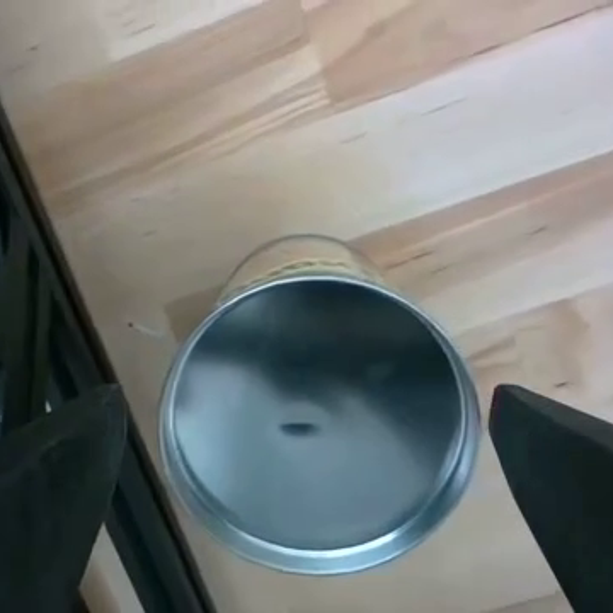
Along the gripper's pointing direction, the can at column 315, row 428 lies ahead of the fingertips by 0.7 centimetres.
